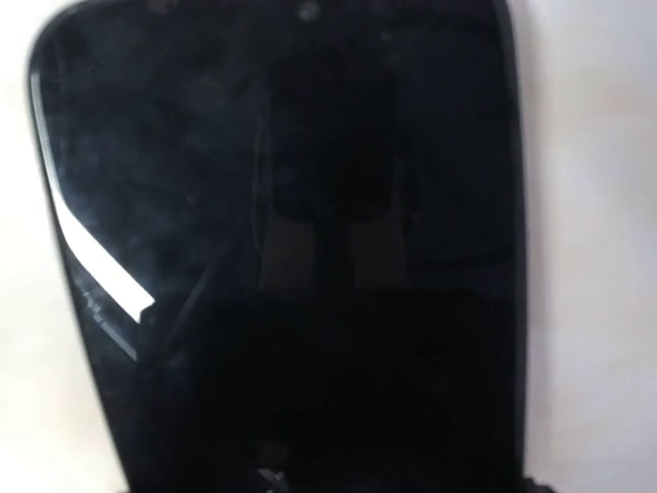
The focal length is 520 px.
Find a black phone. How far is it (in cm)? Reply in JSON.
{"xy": [283, 179], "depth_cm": 7.8}
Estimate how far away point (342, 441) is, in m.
0.09
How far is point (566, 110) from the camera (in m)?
0.08
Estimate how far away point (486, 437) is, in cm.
8.7
